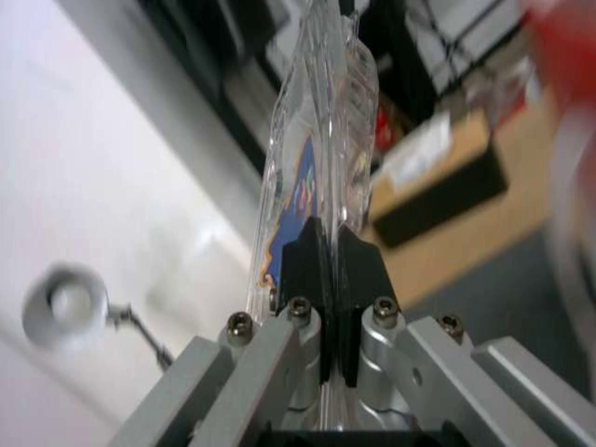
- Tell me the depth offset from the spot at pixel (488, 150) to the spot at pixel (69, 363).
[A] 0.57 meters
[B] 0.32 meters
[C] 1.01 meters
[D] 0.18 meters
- A
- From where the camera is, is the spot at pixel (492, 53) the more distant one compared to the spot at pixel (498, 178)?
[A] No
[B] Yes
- B
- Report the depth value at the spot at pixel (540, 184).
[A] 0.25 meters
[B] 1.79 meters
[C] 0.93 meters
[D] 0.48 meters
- D
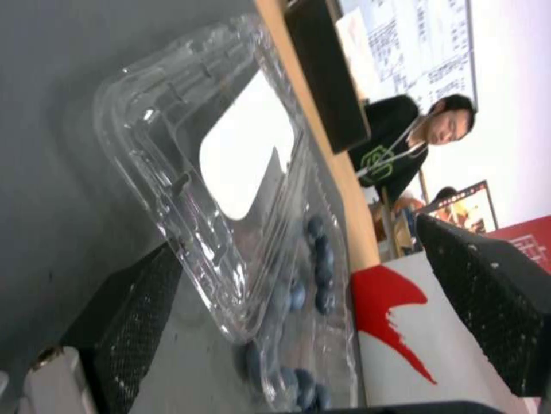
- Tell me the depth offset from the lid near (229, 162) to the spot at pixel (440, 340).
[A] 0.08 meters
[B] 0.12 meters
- B
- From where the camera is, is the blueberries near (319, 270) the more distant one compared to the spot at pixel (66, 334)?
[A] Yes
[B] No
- A
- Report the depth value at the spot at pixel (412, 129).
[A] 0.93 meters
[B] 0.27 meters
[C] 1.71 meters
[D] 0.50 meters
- C
